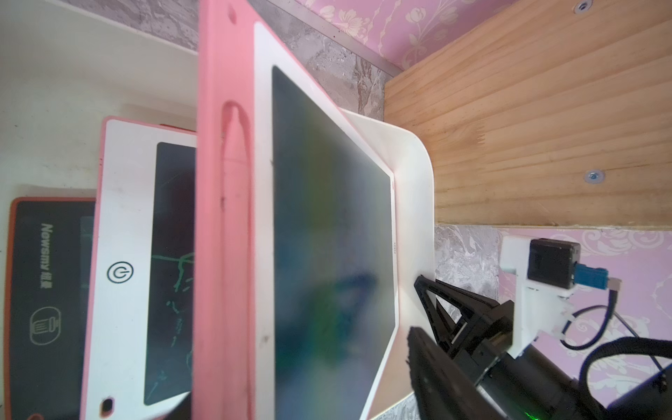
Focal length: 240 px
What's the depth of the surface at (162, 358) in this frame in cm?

About 17.2 centimetres

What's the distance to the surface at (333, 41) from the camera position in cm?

About 30.1 centimetres

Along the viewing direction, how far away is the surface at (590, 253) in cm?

About 50.8 centimetres

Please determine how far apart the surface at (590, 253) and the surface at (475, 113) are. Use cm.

About 51.6 centimetres

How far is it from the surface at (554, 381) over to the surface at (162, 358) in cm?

About 30.6 centimetres

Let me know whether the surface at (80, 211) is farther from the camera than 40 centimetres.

No

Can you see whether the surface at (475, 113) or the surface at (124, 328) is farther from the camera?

The surface at (475, 113)

